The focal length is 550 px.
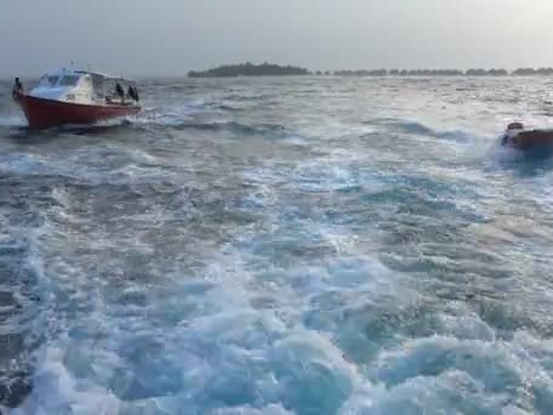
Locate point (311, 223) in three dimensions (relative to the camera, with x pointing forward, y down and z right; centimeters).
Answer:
(1025, 30, 64)

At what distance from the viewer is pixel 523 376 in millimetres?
5359

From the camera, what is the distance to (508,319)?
21.4 feet

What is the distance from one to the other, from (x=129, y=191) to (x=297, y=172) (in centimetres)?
468

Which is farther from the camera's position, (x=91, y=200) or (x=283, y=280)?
(x=91, y=200)

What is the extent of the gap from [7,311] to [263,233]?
440cm

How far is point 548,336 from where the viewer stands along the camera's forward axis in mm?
6173

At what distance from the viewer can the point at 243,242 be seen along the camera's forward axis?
9.17 meters

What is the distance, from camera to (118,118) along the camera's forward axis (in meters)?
28.7

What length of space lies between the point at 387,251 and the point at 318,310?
2.41m

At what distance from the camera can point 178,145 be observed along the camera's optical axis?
835 inches

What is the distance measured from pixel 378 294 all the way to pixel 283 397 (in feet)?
8.29

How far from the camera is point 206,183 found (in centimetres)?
1371

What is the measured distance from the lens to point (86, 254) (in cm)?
859

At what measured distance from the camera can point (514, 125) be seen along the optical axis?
1986 cm

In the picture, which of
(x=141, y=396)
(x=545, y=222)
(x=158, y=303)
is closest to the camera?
(x=141, y=396)

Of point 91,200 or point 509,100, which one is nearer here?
point 91,200

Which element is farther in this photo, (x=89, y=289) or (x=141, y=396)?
(x=89, y=289)

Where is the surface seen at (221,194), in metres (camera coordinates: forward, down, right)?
(12.55, -0.29, -1.27)

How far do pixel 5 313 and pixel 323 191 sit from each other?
7904mm

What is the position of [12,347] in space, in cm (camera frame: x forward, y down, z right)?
(582, 153, -288)

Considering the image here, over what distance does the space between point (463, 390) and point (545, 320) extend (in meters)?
2.03

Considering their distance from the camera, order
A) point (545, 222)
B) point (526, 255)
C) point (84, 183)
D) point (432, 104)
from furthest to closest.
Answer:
point (432, 104) → point (84, 183) → point (545, 222) → point (526, 255)
